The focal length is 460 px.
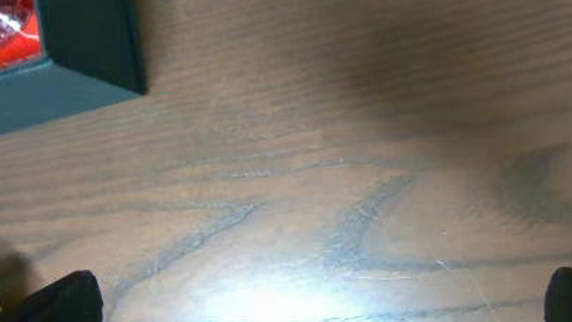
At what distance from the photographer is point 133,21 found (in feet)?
0.874

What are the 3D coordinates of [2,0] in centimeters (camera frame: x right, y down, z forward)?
(-14.2, -8.1, 23.4)

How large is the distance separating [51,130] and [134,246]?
0.084 meters

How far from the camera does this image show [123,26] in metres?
0.258

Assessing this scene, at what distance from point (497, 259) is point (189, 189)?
0.165 m

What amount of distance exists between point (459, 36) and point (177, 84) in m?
0.156

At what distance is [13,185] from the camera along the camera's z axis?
27.4 cm

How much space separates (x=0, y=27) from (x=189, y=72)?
0.094 meters

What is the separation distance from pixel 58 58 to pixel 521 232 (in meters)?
0.227

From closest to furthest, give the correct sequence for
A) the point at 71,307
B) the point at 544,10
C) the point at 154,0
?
the point at 71,307
the point at 544,10
the point at 154,0

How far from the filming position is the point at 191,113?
25.7 cm

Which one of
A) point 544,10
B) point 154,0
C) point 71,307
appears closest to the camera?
point 71,307

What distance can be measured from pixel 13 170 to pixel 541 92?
29.5cm

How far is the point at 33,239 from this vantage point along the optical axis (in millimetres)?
271

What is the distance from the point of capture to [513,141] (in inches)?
8.90

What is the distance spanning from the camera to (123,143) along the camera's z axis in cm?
26.3

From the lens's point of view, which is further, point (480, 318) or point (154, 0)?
point (154, 0)

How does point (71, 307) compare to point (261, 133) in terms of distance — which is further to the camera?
point (261, 133)

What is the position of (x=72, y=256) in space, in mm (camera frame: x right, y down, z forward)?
(-118, 53, 266)

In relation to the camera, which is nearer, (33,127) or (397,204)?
(397,204)

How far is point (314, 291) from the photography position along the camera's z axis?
0.792ft

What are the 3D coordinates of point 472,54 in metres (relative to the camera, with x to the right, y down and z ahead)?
(0.098, -0.056, 0.231)

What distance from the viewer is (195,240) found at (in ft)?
0.833
